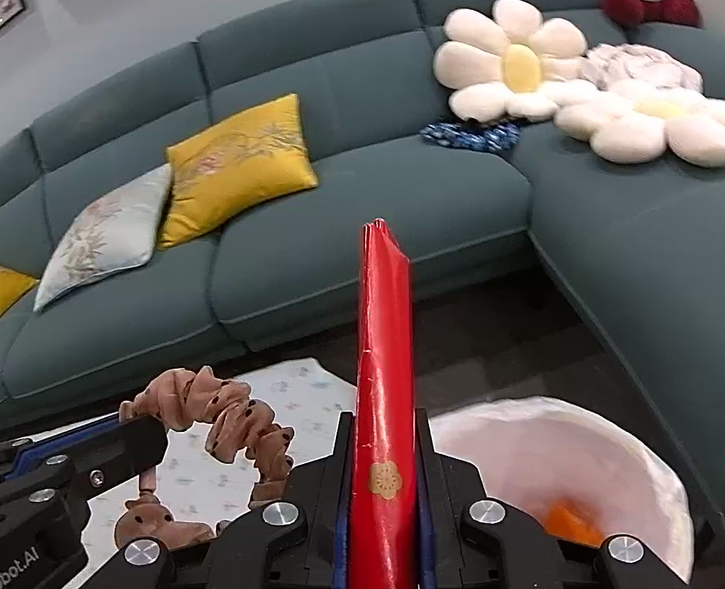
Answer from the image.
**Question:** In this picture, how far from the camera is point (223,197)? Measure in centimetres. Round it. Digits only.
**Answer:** 103

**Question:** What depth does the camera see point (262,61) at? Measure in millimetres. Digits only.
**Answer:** 1273

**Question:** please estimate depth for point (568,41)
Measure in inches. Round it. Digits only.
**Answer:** 45

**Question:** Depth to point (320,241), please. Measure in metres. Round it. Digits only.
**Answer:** 0.89

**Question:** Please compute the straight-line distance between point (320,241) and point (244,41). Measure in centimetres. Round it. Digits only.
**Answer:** 84

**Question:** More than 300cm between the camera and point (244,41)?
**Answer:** No

